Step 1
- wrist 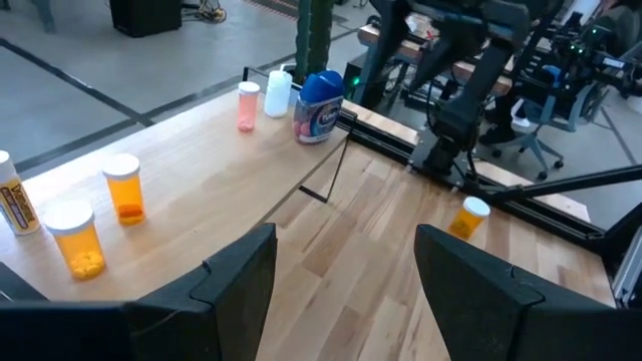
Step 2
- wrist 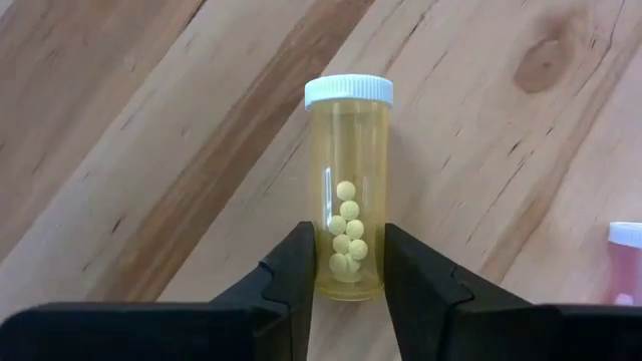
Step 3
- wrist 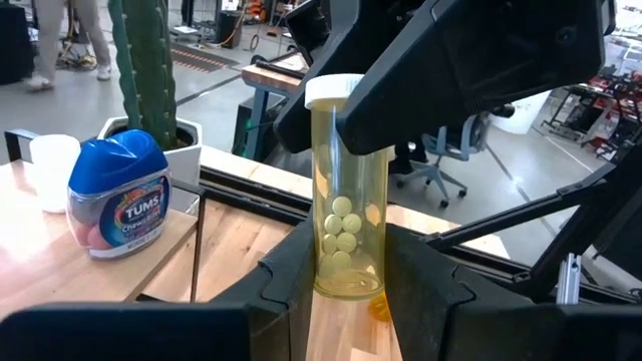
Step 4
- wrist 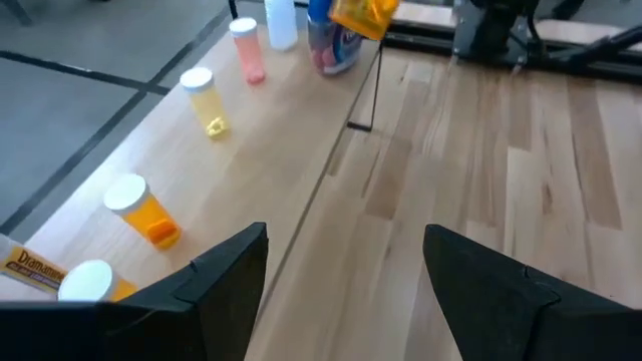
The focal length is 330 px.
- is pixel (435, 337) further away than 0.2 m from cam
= Yes.
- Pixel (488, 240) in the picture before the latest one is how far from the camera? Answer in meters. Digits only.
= 0.70
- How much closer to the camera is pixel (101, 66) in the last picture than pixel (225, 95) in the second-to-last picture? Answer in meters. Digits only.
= 1.40
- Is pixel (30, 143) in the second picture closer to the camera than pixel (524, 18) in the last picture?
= Yes.
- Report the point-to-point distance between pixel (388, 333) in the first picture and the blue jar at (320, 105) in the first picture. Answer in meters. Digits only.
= 0.31
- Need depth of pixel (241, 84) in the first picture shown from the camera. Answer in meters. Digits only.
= 0.41
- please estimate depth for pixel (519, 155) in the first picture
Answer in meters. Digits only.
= 2.50
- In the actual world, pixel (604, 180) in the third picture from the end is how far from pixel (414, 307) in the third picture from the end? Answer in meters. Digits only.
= 0.10
